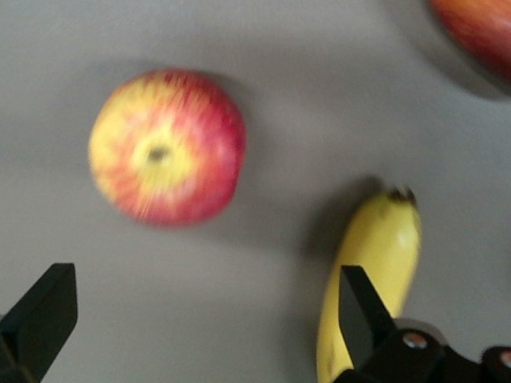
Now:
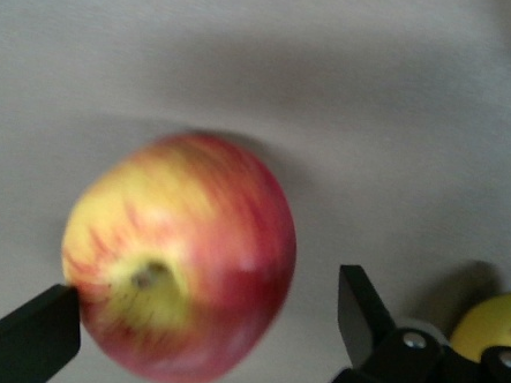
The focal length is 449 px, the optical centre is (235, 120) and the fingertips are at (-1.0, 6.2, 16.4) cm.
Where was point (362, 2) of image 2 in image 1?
out of view
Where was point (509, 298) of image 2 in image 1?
[384, 195]
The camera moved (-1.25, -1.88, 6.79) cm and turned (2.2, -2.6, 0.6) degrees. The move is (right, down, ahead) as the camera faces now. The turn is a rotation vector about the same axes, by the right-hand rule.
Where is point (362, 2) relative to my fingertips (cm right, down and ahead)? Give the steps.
Match in image 1: out of view, so can't triangulate
Depth by eye ≈ 16.8 cm
Right of the camera = (x - centre x) × depth / focal length = (362 - 235) × 16.8 / 449 = 4.8 cm
Down from the camera = (y - centre y) × depth / focal length = (2 - 120) × 16.8 / 449 = -4.4 cm
From the fingertips = (right, down, depth) - fingertips = (4.8, -4.4, 16.8) - (-1.0, 6.2, 16.4) = (5.8, -10.6, 0.4) cm
If I closed now, would that point be between the fingertips? no
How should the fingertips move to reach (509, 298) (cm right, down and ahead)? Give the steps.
Match in image 1: (384, 195)
Lens distortion: small
Corrected for the turn = (384, 195) rotated by (-2.2, 2.6, -0.6) degrees = (409, 213)
Shift in x = 409 - 509 = -100 px
Pixels from centre = 409 - 235 = 174 px
Depth = (focal length × move right - pixels from centre × move ahead) / shift = (449 × (-1.25) - 174 × 6.79) / (-100) = (-561.25 - 1181.46) / (-100) = -1742.71 / (-100) = 17.4 cm
Right of the camera ≈ 10.8 cm
Down from the camera ≈ 7.0 cm
From the fingertips = (right, down, depth) - fingertips = (10.8, 7.0, 17.4) - (-1.0, 6.2, 16.4) = (11.8, 0.8, 1.0) cm
If I closed now, would that point be between the fingertips? no
